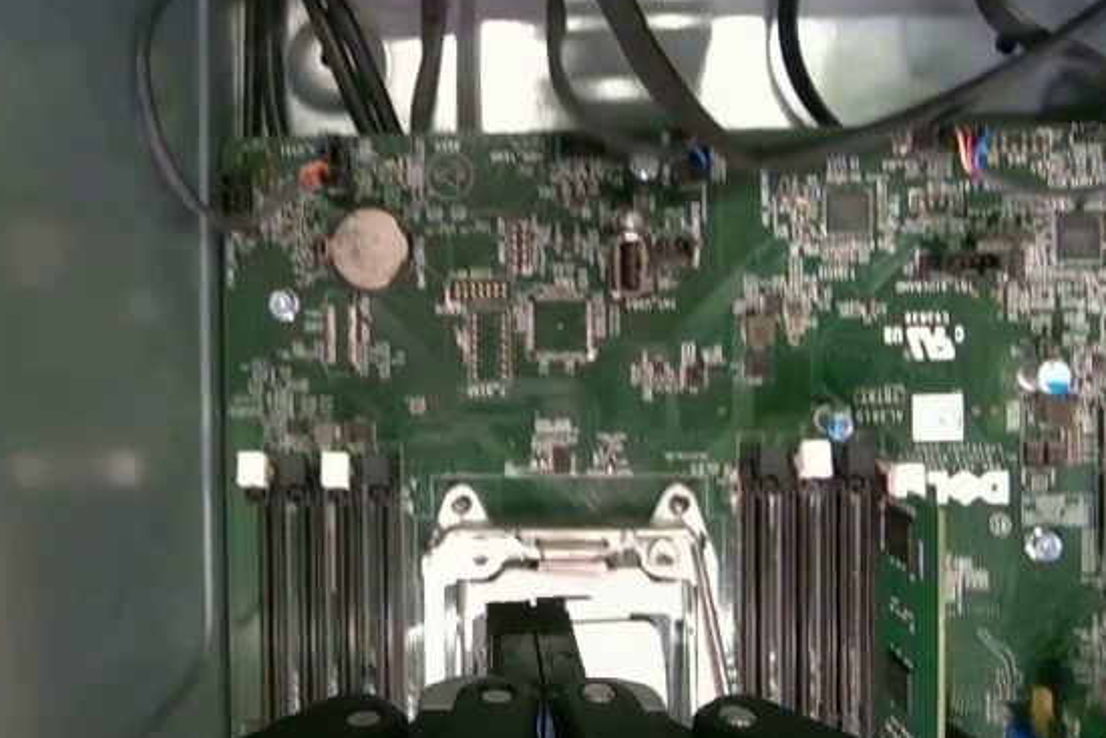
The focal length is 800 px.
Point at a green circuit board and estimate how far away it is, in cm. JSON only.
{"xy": [549, 322], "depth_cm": 20.7}
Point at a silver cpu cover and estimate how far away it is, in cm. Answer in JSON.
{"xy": [634, 584], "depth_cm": 20.0}
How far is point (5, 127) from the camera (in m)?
0.128
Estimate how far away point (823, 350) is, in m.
0.204
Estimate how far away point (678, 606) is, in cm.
19.9
